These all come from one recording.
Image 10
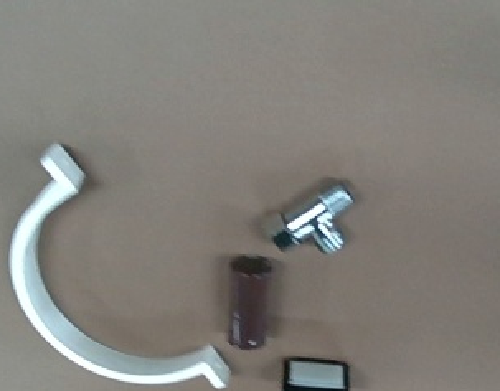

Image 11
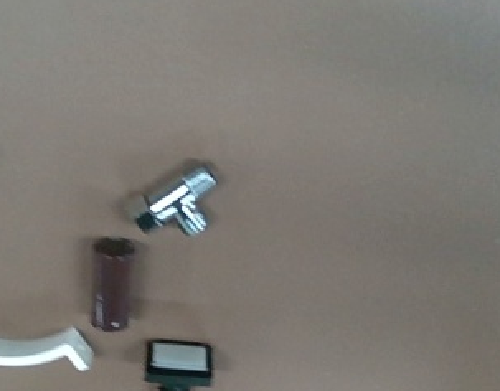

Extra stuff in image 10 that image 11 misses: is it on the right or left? Left
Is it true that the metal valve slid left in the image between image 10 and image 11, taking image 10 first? Yes
